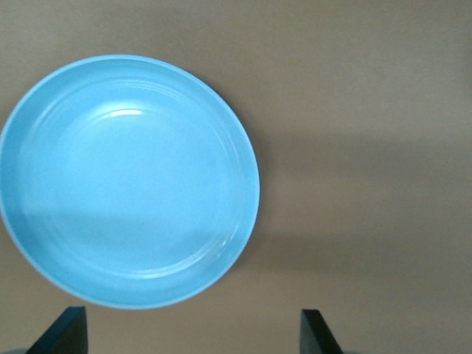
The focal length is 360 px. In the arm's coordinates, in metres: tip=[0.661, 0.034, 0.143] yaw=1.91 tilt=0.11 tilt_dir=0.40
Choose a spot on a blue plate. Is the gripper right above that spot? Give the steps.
Blue plate: at (128, 189)
Where the gripper would land: (204, 222)
Gap right in the image ≈ -0.061 m
Gap up in the image ≈ 0.028 m
Image right, in the arm's axes = (cos(yaw), sin(yaw)) = (cos(1.91), sin(1.91)) = (-0.333, 0.943)
Image up, in the arm's axes = (-sin(yaw), cos(yaw)) = (-0.943, -0.333)
Move = gap right × image right + gap up × image up = -0.061 × (-0.333, 0.943) + 0.028 × (-0.943, -0.333) = (-0.006, -0.067) m
Target = tip + move = (0.661, 0.034) + (-0.006, -0.067) = (0.655, -0.033) m
Distance to move = √((-0.006)² + (-0.067)²) = 0.067 m
Lined up (within 0.02 m)? 0.067 ≥ 0.02, so no
